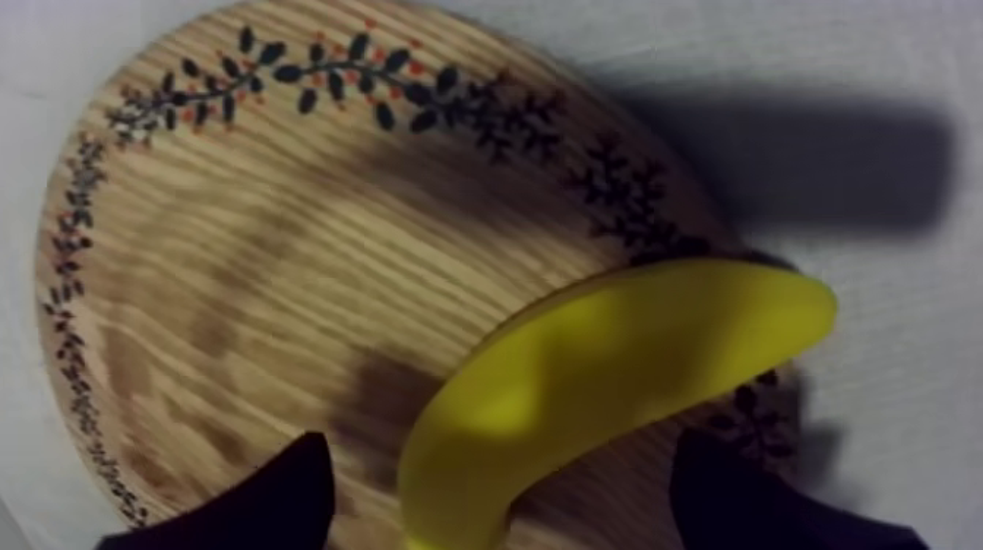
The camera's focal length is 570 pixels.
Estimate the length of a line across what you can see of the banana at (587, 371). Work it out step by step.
Actual size: about 3.9 cm
Edge pixels: (542, 301), (627, 433)
Apparent size = sqrt((627 - 542)^2 + (433 - 301)^2) = 157 px
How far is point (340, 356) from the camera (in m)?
0.181
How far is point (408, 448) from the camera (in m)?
0.156
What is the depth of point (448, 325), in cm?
16.7
